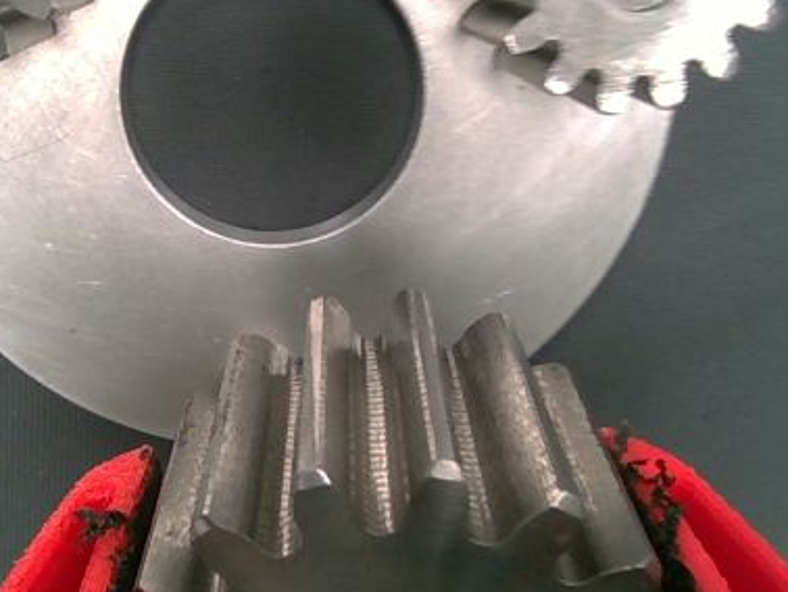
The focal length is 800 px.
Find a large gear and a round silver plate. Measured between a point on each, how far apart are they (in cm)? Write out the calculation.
Large gear: at (403, 557), depth ≈ 6.8 cm
Round silver plate: at (111, 290), depth ≈ 14.6 cm
Gap across the image ≈ 4.8 cm
Depth gap = 14.6 - 6.8 = 7.8 cm
Distance = √(gap across the image² + depth gap²) = √(4.8² + 7.8²) = 9.2 cm
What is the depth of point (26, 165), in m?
0.137
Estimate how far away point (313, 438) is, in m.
0.070
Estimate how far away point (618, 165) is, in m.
0.143
